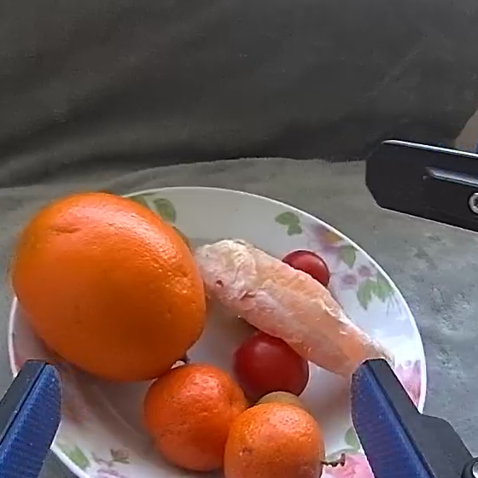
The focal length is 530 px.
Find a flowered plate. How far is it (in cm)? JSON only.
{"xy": [100, 440], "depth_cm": 17.7}
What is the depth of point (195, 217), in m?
0.276
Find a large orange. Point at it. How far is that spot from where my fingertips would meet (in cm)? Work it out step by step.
Where the fingertips would meet: pixel (205, 368), depth ≈ 13.1 cm
Large orange: pixel (105, 277), depth ≈ 17.1 cm
Ahead = object depth - fingertip depth = 17.1 - 13.1 = 4.0 cm
Right of the fingertips ≈ -3.3 cm
Down from the fingertips ≈ -2.0 cm
Total distance = √(ahead² + right² + down²) = √(4.0² + (-3.3)² + (-2.0)²) = 5.6 cm
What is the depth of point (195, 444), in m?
0.171
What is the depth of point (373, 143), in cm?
42.1
